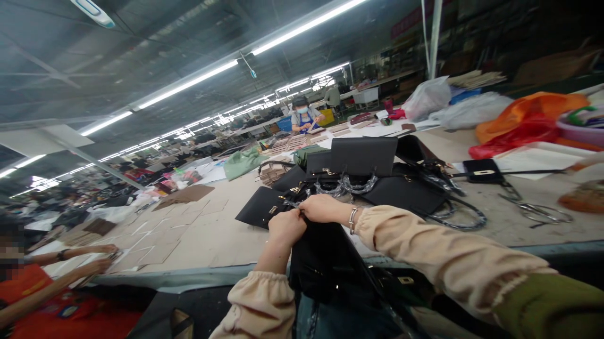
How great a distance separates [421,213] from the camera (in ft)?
1.475

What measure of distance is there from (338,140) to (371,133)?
2.426 feet

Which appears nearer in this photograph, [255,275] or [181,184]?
[255,275]

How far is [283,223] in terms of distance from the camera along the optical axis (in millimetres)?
306

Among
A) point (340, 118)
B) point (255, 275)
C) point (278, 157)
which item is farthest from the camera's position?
point (340, 118)

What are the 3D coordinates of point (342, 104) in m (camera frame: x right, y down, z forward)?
(1.521, -3.128, 4.918)

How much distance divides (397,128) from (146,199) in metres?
2.584

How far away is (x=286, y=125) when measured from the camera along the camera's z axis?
3.878 metres

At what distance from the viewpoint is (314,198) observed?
33.8 centimetres

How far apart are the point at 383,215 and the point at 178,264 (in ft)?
2.843

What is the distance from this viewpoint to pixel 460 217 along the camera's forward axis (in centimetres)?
43.8

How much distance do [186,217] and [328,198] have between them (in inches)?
42.23

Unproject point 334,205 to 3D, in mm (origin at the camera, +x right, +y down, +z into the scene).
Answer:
(76, 87, 301)

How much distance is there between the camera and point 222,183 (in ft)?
4.316

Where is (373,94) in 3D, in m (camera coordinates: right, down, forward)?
(2.021, -2.801, 3.869)

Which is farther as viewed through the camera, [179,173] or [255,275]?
[179,173]

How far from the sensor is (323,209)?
0.993 feet

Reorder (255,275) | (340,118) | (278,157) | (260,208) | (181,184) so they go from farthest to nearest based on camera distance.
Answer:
(340,118)
(181,184)
(278,157)
(260,208)
(255,275)

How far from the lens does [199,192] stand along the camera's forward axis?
127.0 centimetres

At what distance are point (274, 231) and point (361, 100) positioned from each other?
5141mm

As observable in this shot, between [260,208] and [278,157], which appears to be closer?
[260,208]

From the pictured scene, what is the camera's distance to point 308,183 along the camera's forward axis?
0.692m

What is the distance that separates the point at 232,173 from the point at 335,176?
1.035m
